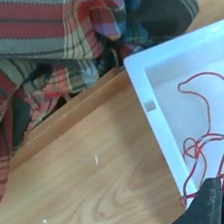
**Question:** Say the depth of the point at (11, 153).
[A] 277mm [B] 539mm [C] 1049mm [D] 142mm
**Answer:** A

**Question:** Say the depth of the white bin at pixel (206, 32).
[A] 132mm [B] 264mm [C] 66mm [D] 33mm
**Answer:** B

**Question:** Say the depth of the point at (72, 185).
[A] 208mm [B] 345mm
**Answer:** B

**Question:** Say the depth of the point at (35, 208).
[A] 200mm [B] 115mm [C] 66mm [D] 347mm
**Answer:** D

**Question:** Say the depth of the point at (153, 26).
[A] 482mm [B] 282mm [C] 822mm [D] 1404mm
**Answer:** B

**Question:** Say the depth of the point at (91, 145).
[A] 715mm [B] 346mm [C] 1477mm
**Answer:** B

